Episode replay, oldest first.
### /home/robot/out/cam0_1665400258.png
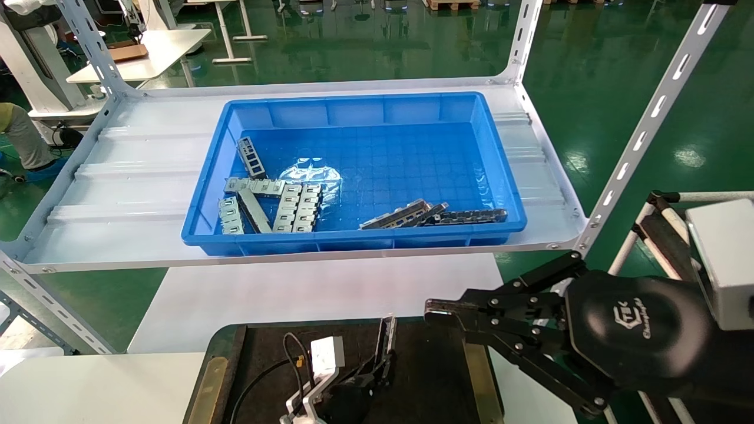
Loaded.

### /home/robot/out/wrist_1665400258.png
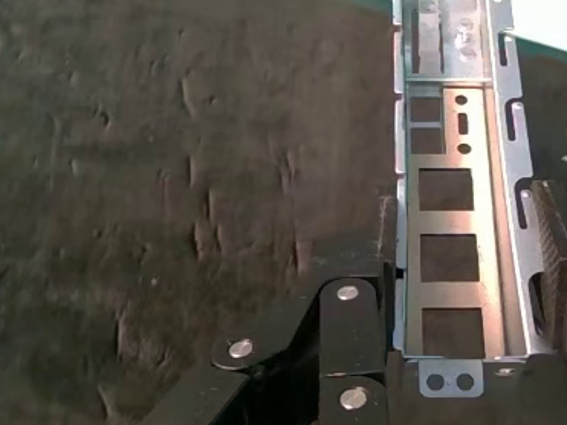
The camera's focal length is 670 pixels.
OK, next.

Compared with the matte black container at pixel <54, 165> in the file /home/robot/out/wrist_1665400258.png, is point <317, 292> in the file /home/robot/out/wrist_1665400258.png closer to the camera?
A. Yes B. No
A
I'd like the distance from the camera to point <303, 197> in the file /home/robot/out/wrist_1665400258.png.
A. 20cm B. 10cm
A
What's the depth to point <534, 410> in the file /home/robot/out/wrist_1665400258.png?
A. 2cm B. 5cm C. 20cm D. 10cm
C
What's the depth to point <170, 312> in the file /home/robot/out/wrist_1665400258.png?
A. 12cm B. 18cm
B
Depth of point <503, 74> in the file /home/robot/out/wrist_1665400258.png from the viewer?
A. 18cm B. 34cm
A
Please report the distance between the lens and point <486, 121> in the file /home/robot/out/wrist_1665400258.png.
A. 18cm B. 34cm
A
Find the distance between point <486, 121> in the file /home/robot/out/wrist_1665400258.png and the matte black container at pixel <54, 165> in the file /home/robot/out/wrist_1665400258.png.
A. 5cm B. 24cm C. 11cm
C
